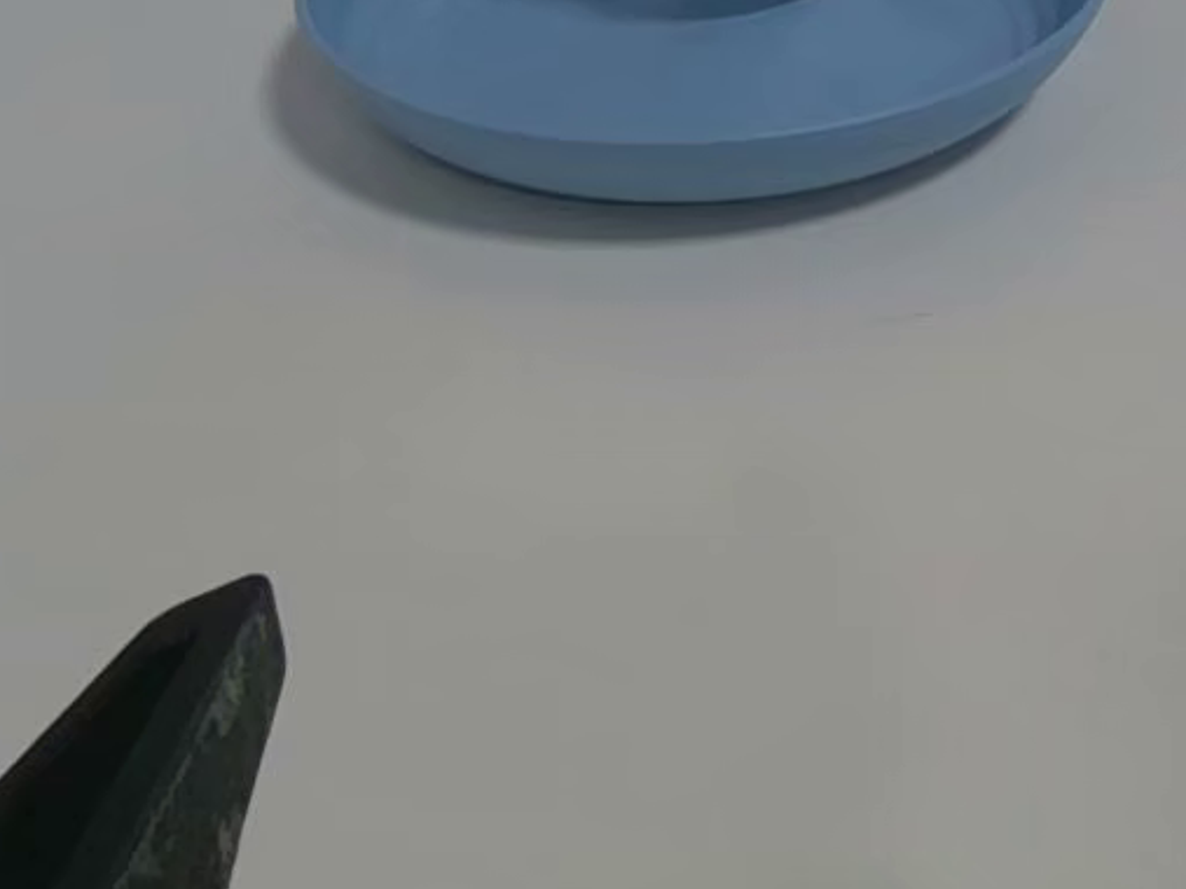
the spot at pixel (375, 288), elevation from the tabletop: 0.0 centimetres
